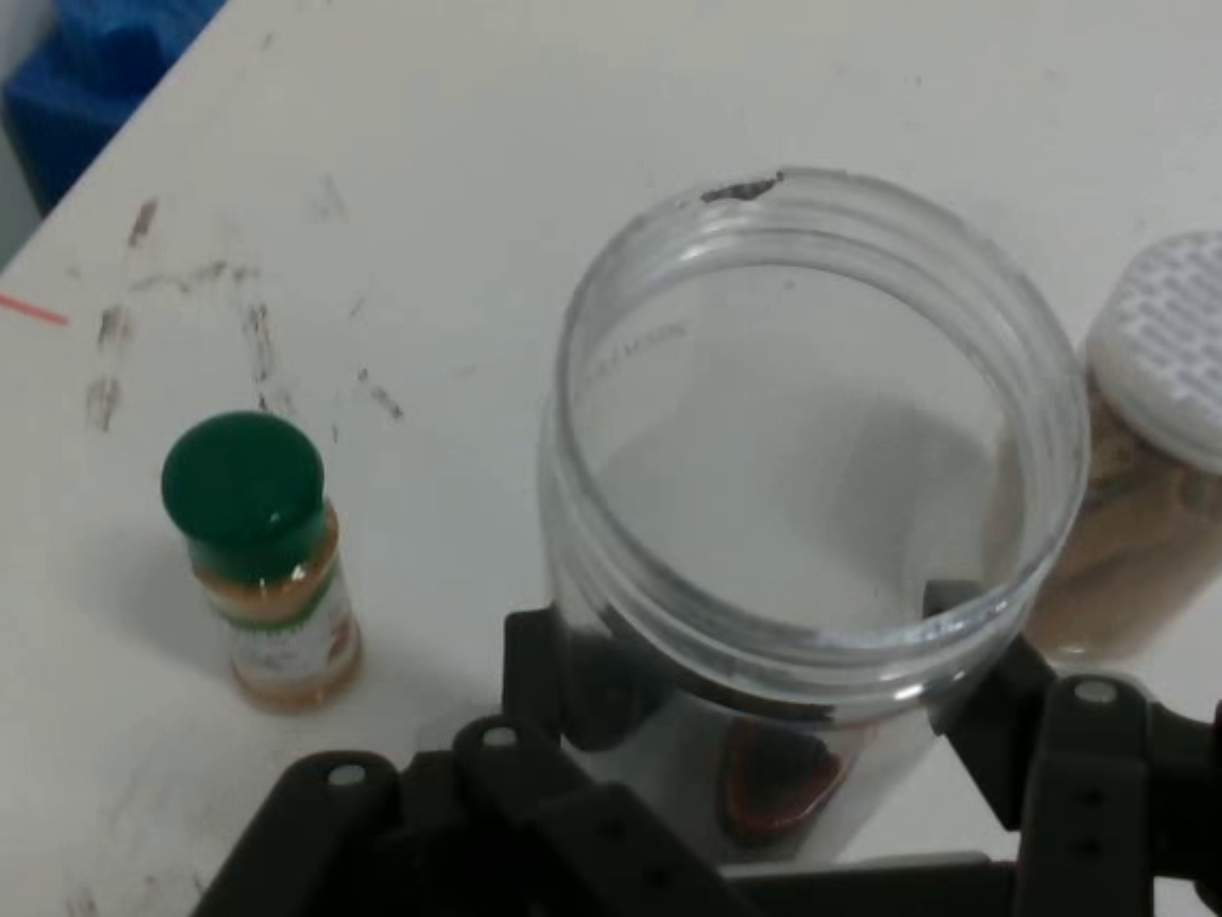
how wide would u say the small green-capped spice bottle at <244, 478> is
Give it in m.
Probably around 0.034 meters.
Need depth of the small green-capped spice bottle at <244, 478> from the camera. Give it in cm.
Roughly 29.5 centimeters.
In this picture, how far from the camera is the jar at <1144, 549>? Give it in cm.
33.5 centimeters or so.
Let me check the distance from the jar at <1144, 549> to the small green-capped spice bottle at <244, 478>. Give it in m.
Looks like 0.227 meters.
